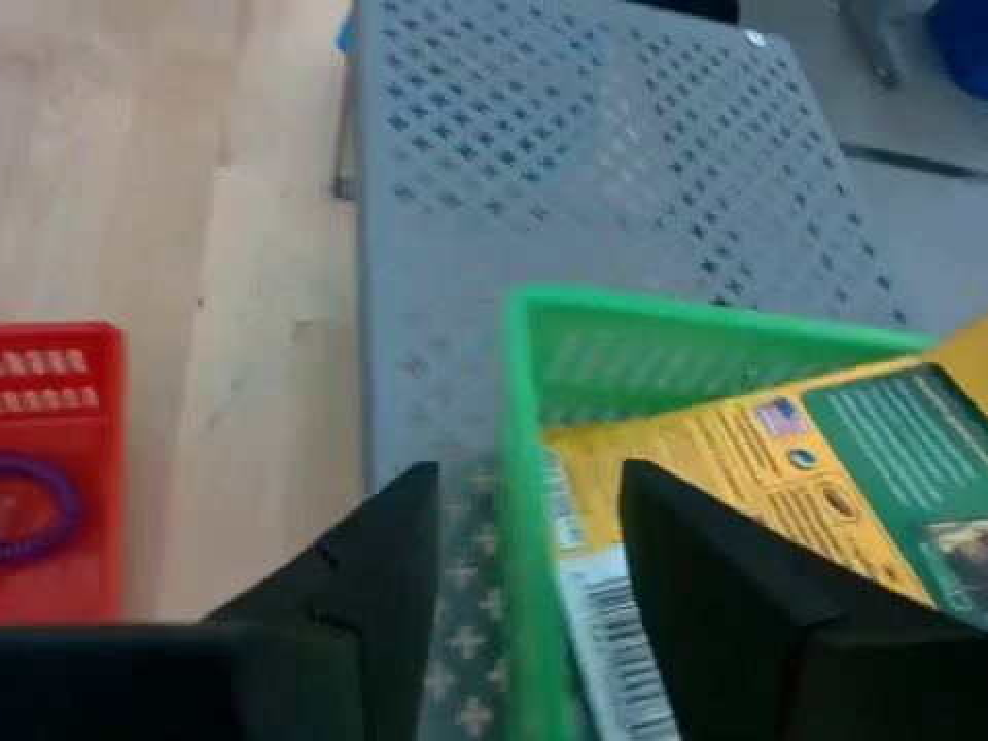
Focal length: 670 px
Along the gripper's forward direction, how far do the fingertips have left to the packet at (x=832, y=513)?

2.0 centimetres

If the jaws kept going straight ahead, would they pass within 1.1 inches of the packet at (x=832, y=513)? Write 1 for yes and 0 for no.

0

